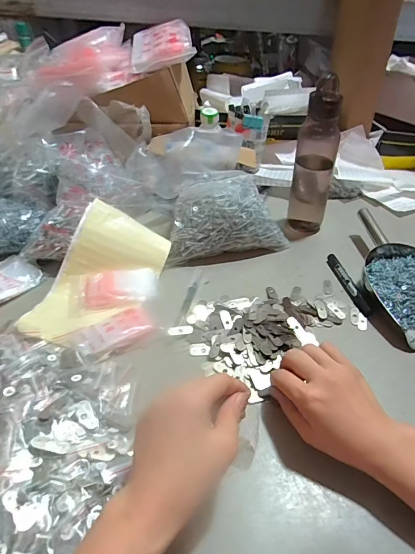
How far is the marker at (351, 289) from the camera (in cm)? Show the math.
Edges: (328, 255), (369, 315)
Real size across the view ≈ 11.3 cm
Size in pixels = √((369 - 328)² + (315 - 255)²) = 73 px
Focal length ≈ 370 px
Distance from the camera = focal length × real size / size in pixels = 370 × 11.3 / 73 = 57.3 cm
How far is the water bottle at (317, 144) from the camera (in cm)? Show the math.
Edges: (332, 72), (299, 232)
Real size across the view ≈ 26.8 cm
Size in pixels = √((332 - 299)² + (232 - 72)²) = 163 px
Distance from the camera = focal length × real size / size in pixels = 370 × 26.8 / 163 = 60.8 cm
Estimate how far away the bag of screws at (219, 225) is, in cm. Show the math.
Edges: (169, 239), (287, 239)
Real size across the view ≈ 19.3 cm
Size in pixels = 287 - 169 = 118 px
Distance from the camera = focal length × real size / size in pixels = 370 × 19.3 / 118 = 60.5 cm
